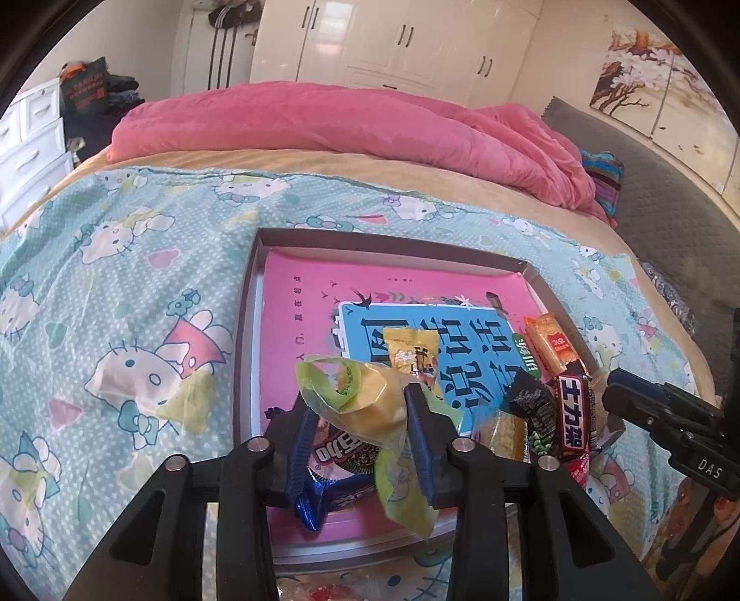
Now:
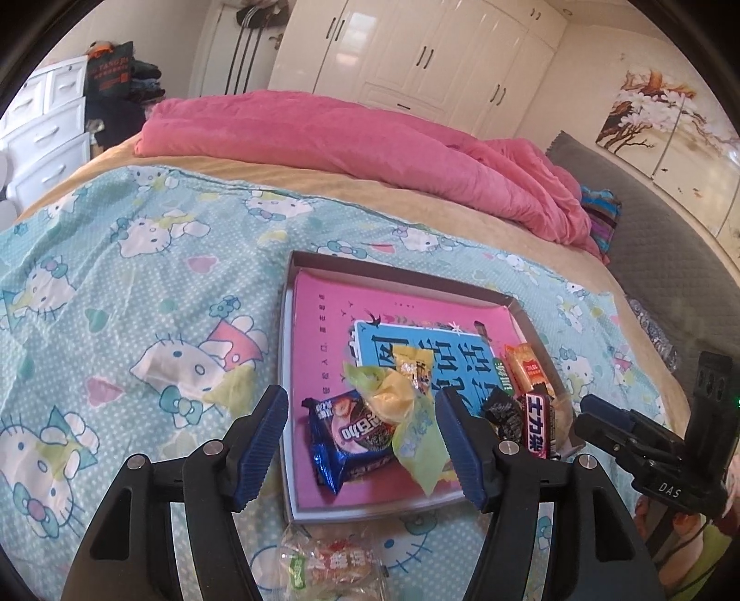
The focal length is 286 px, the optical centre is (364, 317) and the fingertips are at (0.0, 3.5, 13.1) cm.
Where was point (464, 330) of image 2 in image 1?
[474, 303]
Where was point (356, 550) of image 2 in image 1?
[346, 599]
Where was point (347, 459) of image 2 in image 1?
[325, 488]
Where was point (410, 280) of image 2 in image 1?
[406, 251]
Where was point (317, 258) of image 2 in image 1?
[289, 234]
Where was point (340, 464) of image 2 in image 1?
[317, 494]
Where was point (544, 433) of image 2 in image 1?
[583, 424]
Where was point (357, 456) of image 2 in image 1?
[339, 482]
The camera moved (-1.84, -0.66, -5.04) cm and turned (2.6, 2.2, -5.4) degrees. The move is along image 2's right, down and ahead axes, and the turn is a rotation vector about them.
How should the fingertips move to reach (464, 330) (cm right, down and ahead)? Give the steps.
Same point in image 1: (474, 303)
Lens distortion: small
With the camera's turn undone = (474, 303) rotated by (-2.6, -2.2, 5.4) degrees = (462, 326)
Shift in y = 326 - 330 = -4 px, too small to triangulate
Depth by eye ≈ 31.7 cm
Right of the camera ≈ 11.6 cm
Down from the camera ≈ 1.5 cm
From the fingertips = (right, down, depth) - fingertips = (11.6, 1.5, 31.7) - (0.0, 3.5, 13.1) = (11.6, -2.0, 18.6) cm
Between the fingers? no
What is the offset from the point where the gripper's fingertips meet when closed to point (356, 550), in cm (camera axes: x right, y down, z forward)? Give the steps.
Same point in image 1: (346, 599)
Lens distortion: too large to triangulate
Depth by eye ≈ 12.2 cm
Right of the camera ≈ -0.4 cm
Down from the camera ≈ 13.3 cm
From the fingertips = (right, down, depth) - fingertips = (-0.4, 13.3, 12.2) - (0.0, 3.5, 13.1) = (-0.4, 9.8, -0.9) cm
Between the fingers? no
